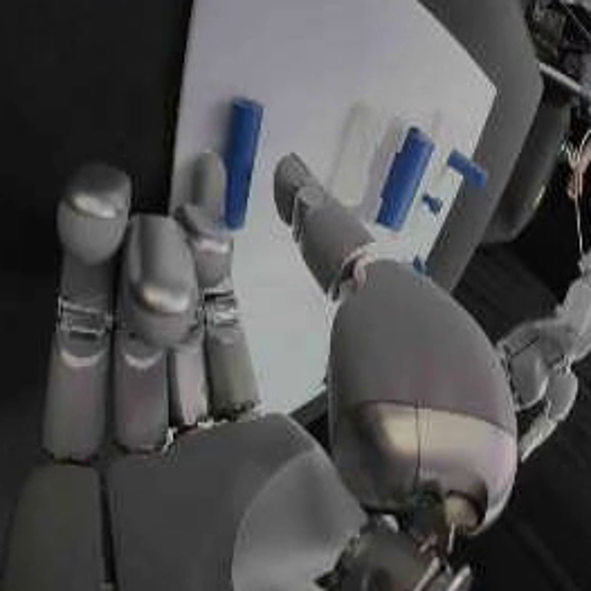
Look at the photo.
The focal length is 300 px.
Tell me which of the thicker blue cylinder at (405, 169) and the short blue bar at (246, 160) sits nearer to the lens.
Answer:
Going with the short blue bar.
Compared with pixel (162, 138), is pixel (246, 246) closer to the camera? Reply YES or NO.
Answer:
NO
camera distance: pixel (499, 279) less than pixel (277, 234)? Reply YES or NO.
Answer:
NO
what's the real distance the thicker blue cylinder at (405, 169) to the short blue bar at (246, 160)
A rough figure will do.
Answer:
123 millimetres
